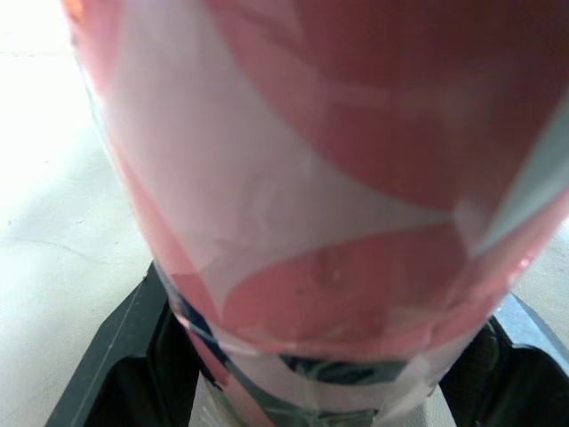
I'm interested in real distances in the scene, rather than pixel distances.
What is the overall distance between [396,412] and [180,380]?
0.044m

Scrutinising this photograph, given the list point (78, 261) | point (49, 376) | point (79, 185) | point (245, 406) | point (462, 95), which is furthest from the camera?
point (79, 185)

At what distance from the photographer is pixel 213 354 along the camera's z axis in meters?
0.062

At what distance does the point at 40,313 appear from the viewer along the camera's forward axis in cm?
9.8

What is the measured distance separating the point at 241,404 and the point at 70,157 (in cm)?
13.1

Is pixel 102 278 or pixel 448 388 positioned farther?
pixel 102 278

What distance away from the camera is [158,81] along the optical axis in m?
0.047

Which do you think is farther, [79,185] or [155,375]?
[79,185]

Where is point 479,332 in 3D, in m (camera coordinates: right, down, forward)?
(0.037, 0.022, 0.065)

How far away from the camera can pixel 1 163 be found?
144mm

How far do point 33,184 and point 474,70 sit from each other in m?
0.153

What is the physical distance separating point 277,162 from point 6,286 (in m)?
0.104

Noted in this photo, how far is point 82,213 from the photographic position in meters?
0.125

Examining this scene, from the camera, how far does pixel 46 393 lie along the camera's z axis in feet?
0.277

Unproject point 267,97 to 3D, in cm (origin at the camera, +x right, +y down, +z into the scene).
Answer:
(-0.2, -1.4, 4.4)

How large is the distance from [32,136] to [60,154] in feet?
0.075

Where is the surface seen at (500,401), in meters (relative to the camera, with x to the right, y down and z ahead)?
(0.040, 0.035, 0.065)

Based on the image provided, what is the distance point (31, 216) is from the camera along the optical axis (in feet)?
0.403

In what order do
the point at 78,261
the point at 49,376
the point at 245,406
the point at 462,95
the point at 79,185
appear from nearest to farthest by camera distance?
1. the point at 462,95
2. the point at 245,406
3. the point at 49,376
4. the point at 78,261
5. the point at 79,185

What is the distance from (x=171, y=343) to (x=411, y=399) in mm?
48

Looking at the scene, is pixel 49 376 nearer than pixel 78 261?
Yes

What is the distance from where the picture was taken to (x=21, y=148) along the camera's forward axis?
15.2 cm

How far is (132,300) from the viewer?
6.8cm
